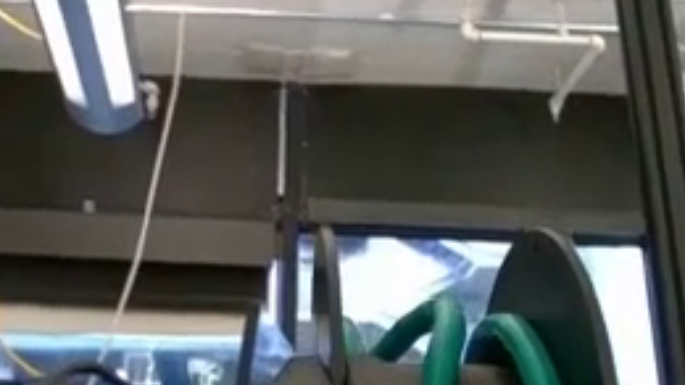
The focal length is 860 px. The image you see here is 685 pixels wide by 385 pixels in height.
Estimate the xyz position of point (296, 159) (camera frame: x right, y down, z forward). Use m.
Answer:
(-0.204, -0.134, 3.585)

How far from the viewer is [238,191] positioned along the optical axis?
3.52 m

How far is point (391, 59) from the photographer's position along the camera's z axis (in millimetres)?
3556

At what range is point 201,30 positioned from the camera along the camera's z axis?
3.33 meters

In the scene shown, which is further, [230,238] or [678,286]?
[230,238]

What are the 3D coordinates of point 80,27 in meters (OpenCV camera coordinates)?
(-0.633, -0.396, 2.018)

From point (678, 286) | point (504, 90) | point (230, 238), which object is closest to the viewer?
point (678, 286)

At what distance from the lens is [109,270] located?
11.036 feet

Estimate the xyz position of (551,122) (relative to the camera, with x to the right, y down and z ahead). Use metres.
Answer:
(0.885, -0.294, 3.844)

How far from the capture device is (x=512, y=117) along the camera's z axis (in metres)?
3.82

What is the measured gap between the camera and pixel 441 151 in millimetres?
3715

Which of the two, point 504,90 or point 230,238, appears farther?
point 504,90

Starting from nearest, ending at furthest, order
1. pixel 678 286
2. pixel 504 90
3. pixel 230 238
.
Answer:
pixel 678 286 < pixel 230 238 < pixel 504 90

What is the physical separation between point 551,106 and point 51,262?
7.284 ft

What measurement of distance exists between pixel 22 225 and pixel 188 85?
35.92 inches

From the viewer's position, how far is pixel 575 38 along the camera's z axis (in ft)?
11.17

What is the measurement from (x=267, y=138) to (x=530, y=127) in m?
1.14

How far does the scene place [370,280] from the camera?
3522mm

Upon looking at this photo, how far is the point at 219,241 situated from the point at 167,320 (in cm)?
38.3

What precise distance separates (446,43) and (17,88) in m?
1.78

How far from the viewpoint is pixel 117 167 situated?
3471mm

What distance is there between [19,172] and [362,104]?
1.47 metres
